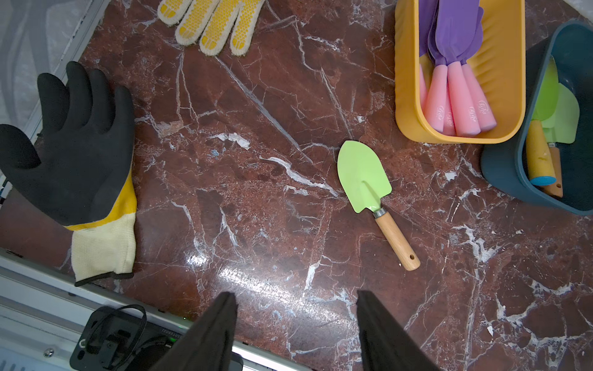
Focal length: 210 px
Aligning the TCP with the yellow dotted glove at <212, 22> requires a shift to the left.
The along-axis distance from the fingertips to the black glove at <76, 144> works out to seventeen centimetres.
Relative to where the gripper currently aims, the black glove at <76, 144> lies twenty-five centimetres left and two centimetres up.
To be level with the yellow dotted glove at <212, 22>, the gripper must still advance twenty-nine centimetres.
Relative to where the jaws point in the wrist view, the yellow dotted glove at <212, 22> is fifteen centimetres up.
